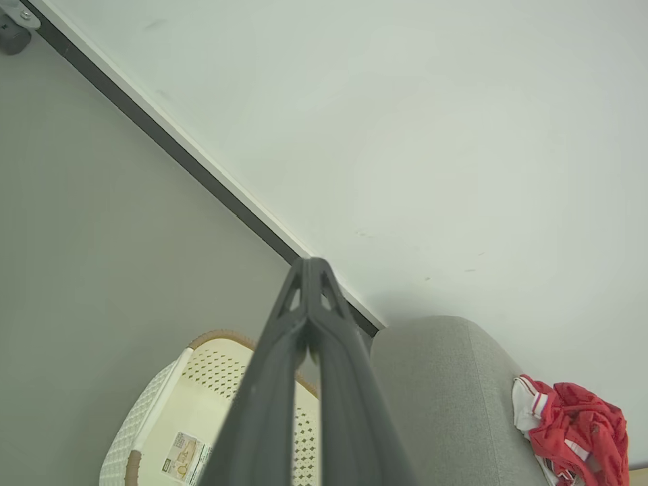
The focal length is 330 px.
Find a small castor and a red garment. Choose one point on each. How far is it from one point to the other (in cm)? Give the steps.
Small castor: pixel (9, 36), depth: about 48.0 cm
Red garment: pixel (582, 419), depth: about 48.5 cm
Difference across the image: about 108.1 cm
Depth difference = 48.5 - 48.0 = 0.5 cm
Distance = sqrt(difference across the image^2 + depth difference^2) = sqrt(108.1^2 + 0.5^2) = 108.1 cm
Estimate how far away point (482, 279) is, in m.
0.766
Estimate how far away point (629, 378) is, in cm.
89.4
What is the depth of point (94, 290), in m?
0.476
